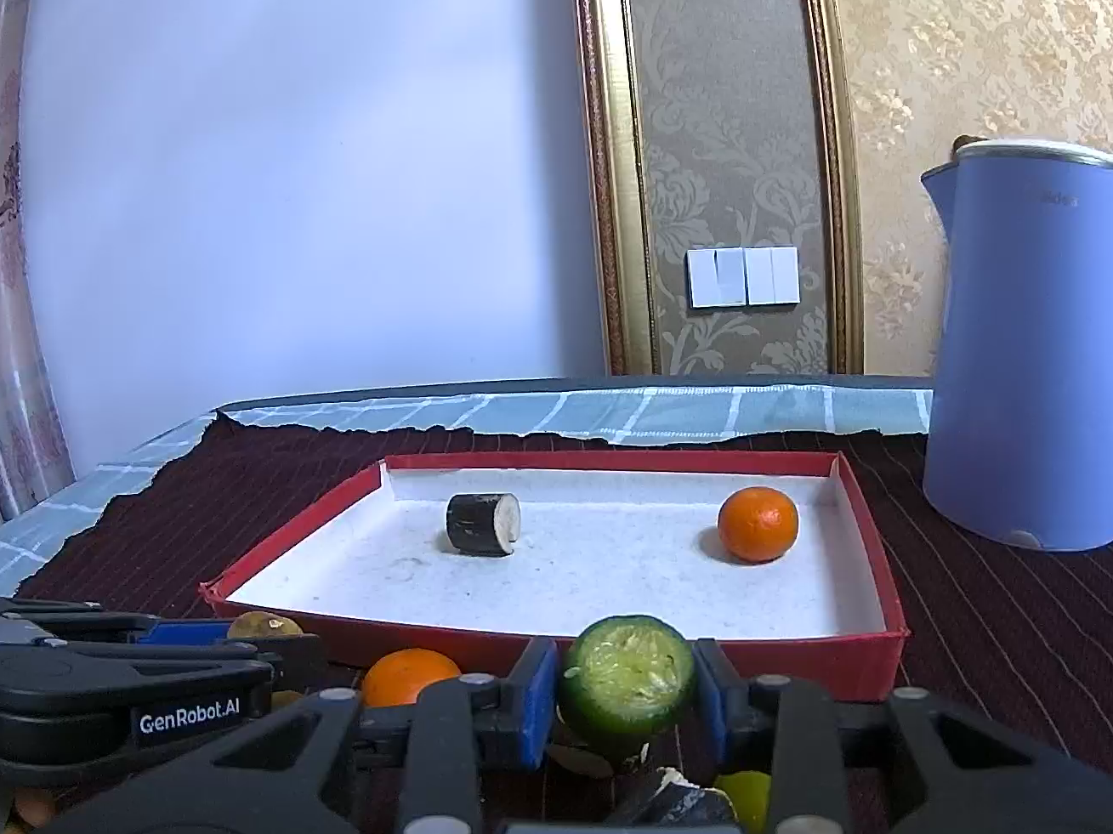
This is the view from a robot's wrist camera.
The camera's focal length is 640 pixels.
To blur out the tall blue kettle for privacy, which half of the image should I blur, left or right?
right
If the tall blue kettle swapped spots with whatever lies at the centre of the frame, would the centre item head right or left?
right
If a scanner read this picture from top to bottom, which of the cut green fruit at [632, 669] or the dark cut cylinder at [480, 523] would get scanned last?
the cut green fruit
